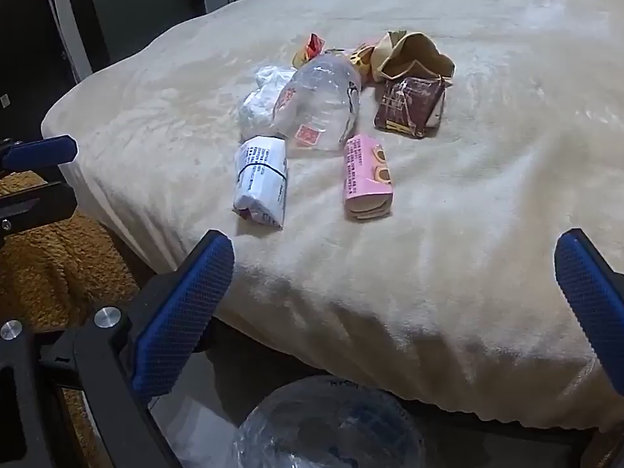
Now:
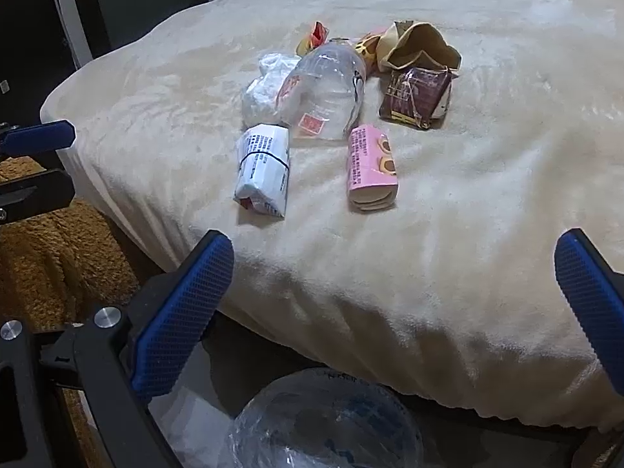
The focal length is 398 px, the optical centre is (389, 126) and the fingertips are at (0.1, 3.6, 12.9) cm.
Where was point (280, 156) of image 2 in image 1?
[277, 167]
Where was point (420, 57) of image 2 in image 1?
[414, 66]
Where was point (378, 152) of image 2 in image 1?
[373, 162]
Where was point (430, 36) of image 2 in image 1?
[423, 45]
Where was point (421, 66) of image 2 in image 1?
[415, 75]
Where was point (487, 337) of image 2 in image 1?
[482, 341]
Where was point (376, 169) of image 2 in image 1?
[371, 178]
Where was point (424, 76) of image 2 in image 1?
[418, 85]
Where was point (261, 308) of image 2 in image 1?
[261, 317]
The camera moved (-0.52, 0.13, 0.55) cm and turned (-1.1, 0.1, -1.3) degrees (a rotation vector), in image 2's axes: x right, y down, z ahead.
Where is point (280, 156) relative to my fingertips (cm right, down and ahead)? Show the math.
In image 1: (277, 167)
Lens distortion: small
With the camera's turn undone = (277, 167) rotated by (1.1, -0.1, 1.3) degrees = (276, 157)
Parallax in x = 276 - 280 = -4 px, too small to triangulate
Depth by eye ≈ 30.0 cm
Right of the camera ≈ -8.5 cm
Down from the camera ≈ 2.3 cm
Offset = (right, down, depth) - fingertips = (-8.5, 2.3, 30.0) - (0.1, 3.6, 12.9) = (-8.6, -1.3, 17.1) cm
If I closed now, would that point be between the fingertips? no
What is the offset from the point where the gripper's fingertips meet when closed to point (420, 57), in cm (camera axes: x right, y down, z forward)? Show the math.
In image 1: (414, 66)
Lens distortion: small
With the camera's turn undone = (414, 66) rotated by (1.1, -0.1, 1.3) degrees = (415, 59)
Parallax in x = 415 - 420 = -5 px, too small to triangulate
Depth by eye ≈ 36.6 cm
Right of the camera ≈ 2.9 cm
Down from the camera ≈ -6.5 cm
Offset = (right, down, depth) - fingertips = (2.9, -6.5, 36.6) - (0.1, 3.6, 12.9) = (2.8, -10.1, 23.7) cm
If I closed now, would that point be between the fingertips? no
